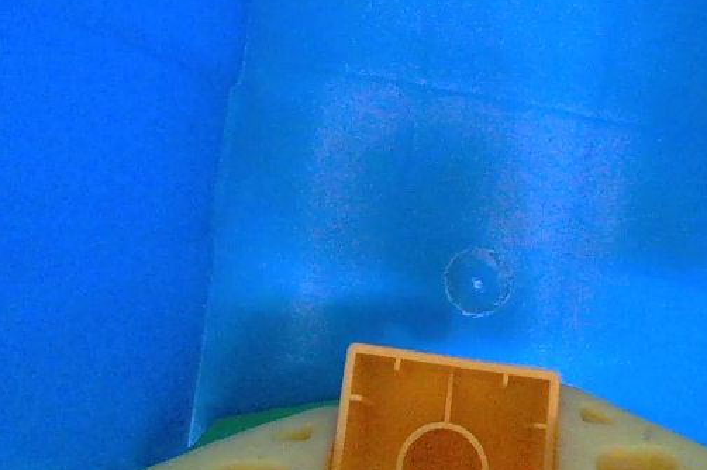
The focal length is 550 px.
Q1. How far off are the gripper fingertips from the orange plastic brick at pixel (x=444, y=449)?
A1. 0.9 cm.

